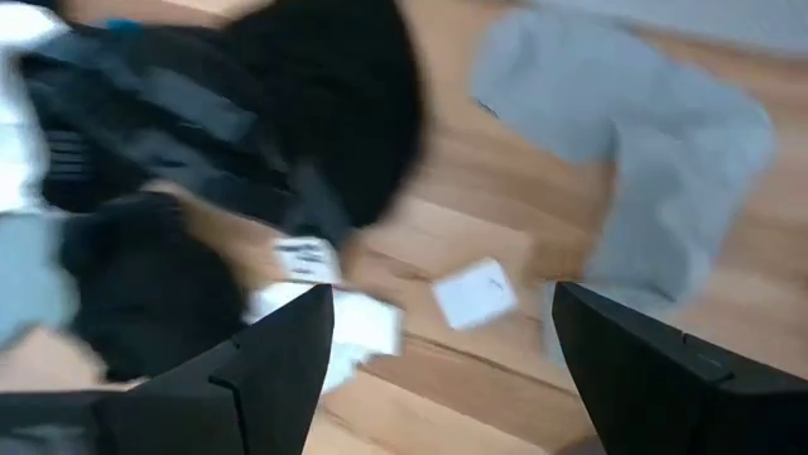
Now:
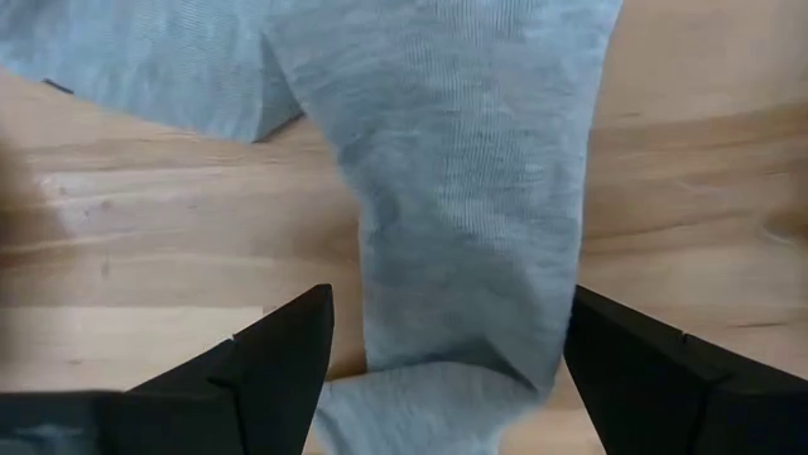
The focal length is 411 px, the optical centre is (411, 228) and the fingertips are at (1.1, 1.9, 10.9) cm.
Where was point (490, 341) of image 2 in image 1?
[655, 281]
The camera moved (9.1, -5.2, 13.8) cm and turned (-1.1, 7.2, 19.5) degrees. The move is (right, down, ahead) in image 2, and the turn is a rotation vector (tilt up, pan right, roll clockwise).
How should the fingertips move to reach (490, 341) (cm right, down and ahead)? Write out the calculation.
In image 1: (655, 281)
Lens distortion: small
Corrected for the turn = (655, 281) rotated by (1.1, -7.2, -19.5) degrees = (592, 199)
Parallax in y = 199 - 341 = -142 px
Pixels from centre = 199 - 228 = -29 px
Depth = (focal length · move down - pixels from centre · move ahead) / parallax = (411 · (-5.2) - (-29) · 13.8) / (-142) = (-2137.2 - (-400.2)) / (-142) = -1737 / (-142) = 12.2 cm
Right of the camera = (x - centre x) · depth / focal length = (490 - 411) · 12.2 / 411 = 2.3 cm
Down from the camera = (y - centre y) · depth / focal length = (341 - 228) · 12.2 / 411 = 3.4 cm
Offset = (right, down, depth) - fingertips = (2.3, 3.4, 12.2) - (1.1, 1.9, 10.9) = (1.2, 1.5, 1.3) cm
Between the fingers? no
